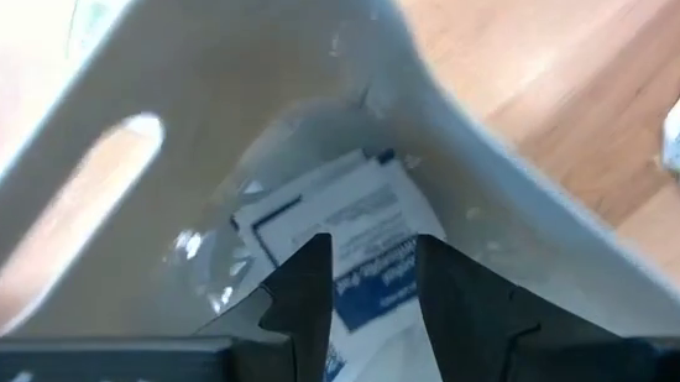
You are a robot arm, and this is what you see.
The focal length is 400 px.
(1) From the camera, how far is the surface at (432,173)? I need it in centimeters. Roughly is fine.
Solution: 14 cm
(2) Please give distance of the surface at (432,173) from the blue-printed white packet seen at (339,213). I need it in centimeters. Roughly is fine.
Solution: 3 cm
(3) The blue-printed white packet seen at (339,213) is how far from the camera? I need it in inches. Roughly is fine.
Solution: 5 in
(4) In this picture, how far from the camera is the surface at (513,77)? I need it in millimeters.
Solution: 132 mm
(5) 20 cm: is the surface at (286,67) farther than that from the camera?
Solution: no
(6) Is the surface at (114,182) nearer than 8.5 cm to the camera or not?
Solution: no
